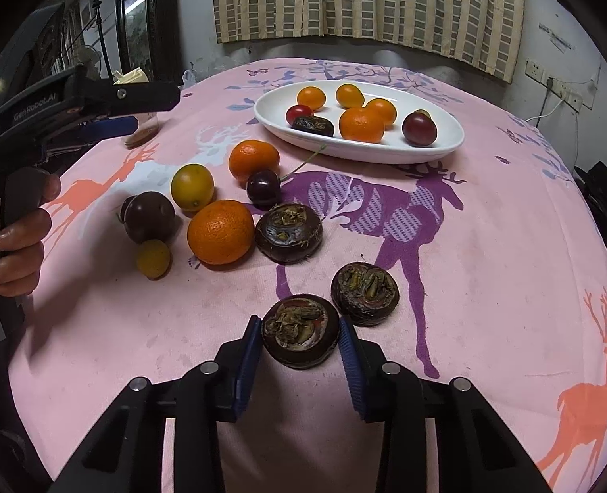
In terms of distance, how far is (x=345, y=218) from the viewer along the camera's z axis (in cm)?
17.9

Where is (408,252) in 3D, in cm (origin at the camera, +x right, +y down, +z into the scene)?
(7.1, 0.4, 15.5)

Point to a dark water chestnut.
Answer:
(300, 330)

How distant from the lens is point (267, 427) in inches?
3.56

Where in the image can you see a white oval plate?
(450, 143)

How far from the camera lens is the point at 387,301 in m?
0.117

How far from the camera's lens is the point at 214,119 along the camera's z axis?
1.034ft

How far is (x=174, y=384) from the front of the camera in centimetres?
6.8

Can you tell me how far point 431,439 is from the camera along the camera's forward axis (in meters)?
0.079

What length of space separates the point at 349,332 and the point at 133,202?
0.168 metres

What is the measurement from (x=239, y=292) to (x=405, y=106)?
34.9cm

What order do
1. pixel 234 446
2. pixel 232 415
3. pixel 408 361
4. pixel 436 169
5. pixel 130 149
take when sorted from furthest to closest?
pixel 130 149, pixel 436 169, pixel 408 361, pixel 234 446, pixel 232 415

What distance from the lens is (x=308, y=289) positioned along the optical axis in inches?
5.55

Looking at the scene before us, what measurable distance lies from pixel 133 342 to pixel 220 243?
8.6 centimetres

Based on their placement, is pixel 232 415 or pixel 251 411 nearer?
pixel 232 415

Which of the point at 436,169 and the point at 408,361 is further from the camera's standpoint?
the point at 436,169

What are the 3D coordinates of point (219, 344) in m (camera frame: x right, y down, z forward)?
(-0.045, 0.052, 0.117)

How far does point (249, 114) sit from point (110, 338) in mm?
329

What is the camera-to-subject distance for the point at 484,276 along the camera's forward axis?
139mm

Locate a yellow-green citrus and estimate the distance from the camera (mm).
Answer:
[192,186], 168 mm
